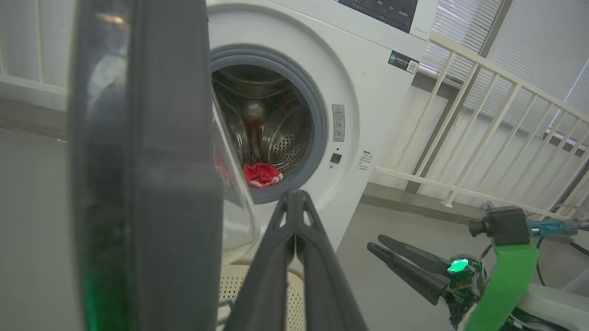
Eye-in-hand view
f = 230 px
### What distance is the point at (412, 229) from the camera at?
approximately 1.37 metres

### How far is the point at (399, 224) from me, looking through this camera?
approximately 1.39 metres

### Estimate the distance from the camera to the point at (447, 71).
approximately 1.36 metres

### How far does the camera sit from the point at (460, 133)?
approximately 1.53 metres

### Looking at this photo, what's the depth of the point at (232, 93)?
approximately 0.78 metres

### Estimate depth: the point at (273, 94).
approximately 0.78 metres

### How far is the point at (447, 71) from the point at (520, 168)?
approximately 1.01 metres

